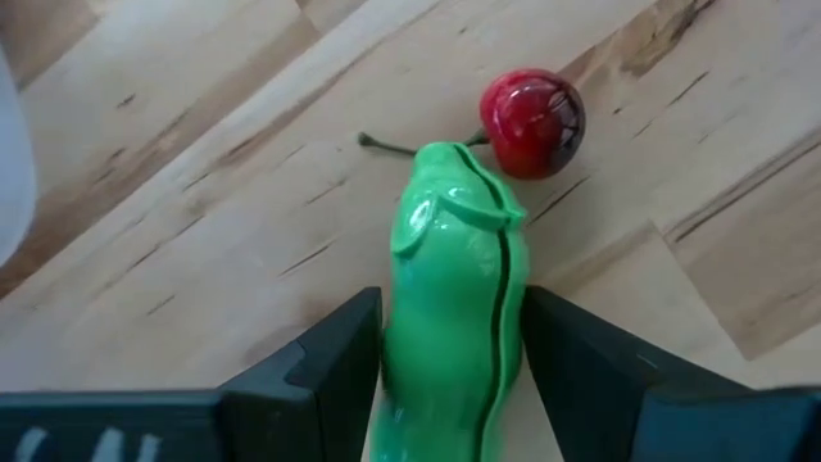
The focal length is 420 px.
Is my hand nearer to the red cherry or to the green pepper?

The green pepper

